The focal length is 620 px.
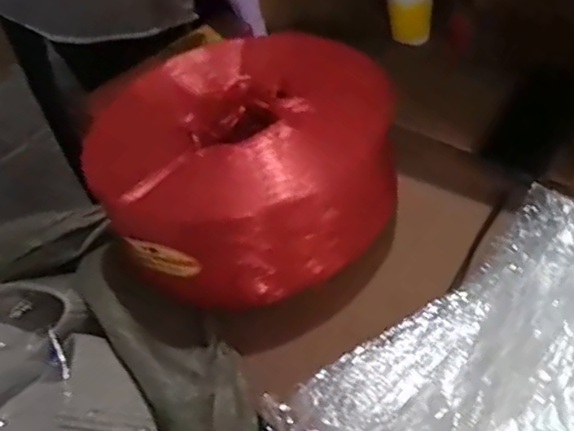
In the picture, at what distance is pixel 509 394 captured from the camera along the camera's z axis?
1.503ft

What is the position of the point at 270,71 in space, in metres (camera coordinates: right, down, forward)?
(-0.014, -0.144, 0.634)

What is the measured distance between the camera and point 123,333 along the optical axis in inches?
21.59

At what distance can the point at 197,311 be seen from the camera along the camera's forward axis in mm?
595

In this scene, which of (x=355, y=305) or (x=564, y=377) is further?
(x=355, y=305)

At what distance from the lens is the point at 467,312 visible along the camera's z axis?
20.36 inches

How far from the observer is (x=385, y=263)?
1.975ft

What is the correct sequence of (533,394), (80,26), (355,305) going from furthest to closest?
(80,26) > (355,305) > (533,394)

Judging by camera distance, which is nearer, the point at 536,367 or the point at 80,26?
the point at 536,367

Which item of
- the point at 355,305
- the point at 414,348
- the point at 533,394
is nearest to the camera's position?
the point at 533,394

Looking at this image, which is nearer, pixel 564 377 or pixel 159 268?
pixel 564 377

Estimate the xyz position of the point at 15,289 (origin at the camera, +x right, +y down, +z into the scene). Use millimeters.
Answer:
(-240, 68, 604)

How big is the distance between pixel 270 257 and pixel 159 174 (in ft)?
0.39

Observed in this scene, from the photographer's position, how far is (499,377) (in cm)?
46.9

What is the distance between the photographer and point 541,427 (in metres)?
0.44

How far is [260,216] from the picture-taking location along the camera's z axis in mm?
526

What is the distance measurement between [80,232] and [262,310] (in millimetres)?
223

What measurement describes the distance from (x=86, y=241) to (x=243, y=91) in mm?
227

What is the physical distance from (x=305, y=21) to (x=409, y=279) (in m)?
0.40

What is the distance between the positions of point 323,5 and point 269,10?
0.07 meters

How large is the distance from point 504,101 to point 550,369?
13.23 inches

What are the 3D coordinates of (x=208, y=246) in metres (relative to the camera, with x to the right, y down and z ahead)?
(-0.064, 0.027, 0.545)

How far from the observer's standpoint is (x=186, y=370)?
0.54 metres
